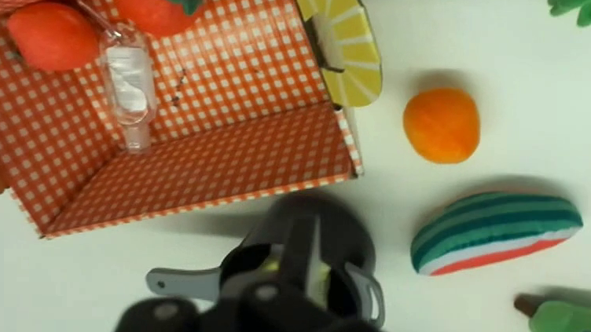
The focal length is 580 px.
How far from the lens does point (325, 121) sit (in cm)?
40.7

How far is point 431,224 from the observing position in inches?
18.17

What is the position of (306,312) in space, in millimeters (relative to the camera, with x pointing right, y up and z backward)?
(2, -28, -110)

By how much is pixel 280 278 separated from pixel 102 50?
1.205 feet

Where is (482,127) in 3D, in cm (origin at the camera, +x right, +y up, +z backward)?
(14.2, 2.9, -42.5)

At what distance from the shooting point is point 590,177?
42.1cm

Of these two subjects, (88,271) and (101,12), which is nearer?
(101,12)

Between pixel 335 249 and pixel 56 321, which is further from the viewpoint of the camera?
pixel 56 321

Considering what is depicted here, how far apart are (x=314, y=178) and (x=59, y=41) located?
0.668 ft

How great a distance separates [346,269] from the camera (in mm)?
422

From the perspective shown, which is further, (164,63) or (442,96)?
(164,63)

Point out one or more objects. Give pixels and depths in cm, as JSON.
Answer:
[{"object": "red-checked carton box", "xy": [238, 166], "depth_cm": 40.7}, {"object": "orange ball", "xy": [442, 125], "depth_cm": 38.3}]

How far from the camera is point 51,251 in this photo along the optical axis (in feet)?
2.039

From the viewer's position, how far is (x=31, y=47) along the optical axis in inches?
16.39

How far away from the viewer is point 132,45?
17.62 inches

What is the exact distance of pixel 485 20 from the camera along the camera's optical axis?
0.385 metres

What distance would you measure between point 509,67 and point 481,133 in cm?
5.6

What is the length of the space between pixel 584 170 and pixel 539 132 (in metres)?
0.048
